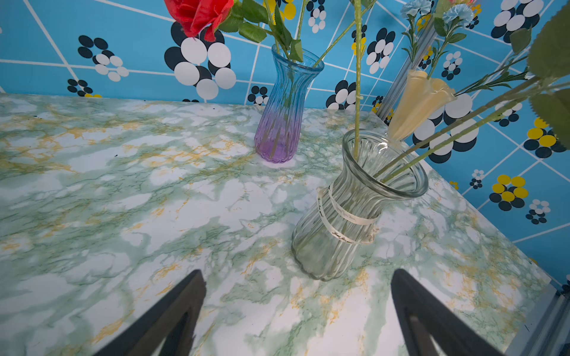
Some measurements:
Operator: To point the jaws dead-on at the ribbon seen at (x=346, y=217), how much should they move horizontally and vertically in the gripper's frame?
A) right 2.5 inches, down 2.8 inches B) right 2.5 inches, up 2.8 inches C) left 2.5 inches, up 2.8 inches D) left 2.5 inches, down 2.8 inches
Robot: A
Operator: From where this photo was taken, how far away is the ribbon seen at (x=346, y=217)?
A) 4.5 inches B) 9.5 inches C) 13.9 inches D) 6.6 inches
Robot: B
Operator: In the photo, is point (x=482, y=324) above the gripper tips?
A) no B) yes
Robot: A
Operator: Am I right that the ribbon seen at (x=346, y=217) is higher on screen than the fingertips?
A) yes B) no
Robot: A
